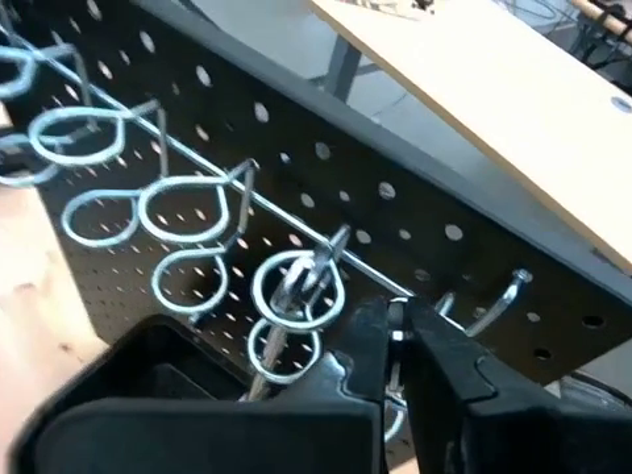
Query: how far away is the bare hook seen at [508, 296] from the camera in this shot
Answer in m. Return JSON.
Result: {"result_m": 0.136}
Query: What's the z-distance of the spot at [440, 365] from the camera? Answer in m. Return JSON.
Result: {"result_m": 0.066}
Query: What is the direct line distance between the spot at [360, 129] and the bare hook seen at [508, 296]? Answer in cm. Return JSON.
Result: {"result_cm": 7.4}
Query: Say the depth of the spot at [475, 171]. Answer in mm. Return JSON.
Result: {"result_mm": 2009}
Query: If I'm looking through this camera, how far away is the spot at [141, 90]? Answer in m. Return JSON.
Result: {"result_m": 0.186}
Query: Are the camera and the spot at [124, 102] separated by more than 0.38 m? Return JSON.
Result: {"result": false}
